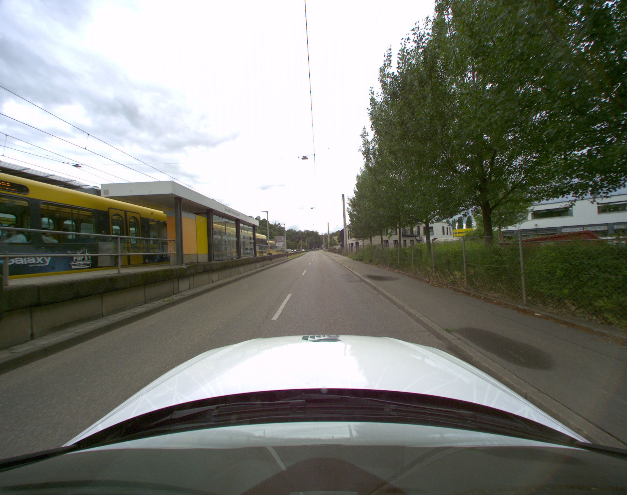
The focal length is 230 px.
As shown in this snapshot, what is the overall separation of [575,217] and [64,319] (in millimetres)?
52253

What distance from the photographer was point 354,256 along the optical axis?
2753cm

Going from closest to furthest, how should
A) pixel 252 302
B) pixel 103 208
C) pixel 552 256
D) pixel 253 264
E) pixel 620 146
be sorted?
pixel 620 146
pixel 552 256
pixel 252 302
pixel 103 208
pixel 253 264

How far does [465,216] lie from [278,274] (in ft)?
33.2

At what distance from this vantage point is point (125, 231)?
8.80 m

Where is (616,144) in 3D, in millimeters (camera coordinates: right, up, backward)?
(4208, 1414, -3304)

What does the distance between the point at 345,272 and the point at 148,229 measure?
10093 millimetres

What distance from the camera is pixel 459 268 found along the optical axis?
24.6 feet

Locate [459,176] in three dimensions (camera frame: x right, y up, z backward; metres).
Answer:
(4.19, 2.02, -6.92)

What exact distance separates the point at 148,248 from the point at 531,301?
41.7 ft

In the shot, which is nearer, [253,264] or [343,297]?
[343,297]

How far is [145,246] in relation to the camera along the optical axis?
382 inches

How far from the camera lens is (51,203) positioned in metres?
6.38

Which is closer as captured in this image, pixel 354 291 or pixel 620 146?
pixel 620 146

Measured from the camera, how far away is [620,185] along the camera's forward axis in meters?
4.59

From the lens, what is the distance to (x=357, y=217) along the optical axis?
76.7 feet

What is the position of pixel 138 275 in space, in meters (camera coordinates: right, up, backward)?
(-4.50, -0.74, -5.90)

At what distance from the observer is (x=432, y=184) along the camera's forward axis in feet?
24.0

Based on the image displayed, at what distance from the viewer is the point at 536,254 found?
4690mm

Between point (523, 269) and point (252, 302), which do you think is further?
point (252, 302)

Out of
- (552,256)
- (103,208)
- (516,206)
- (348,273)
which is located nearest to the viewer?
(552,256)

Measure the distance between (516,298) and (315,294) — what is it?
524 cm

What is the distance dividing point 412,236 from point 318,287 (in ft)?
170
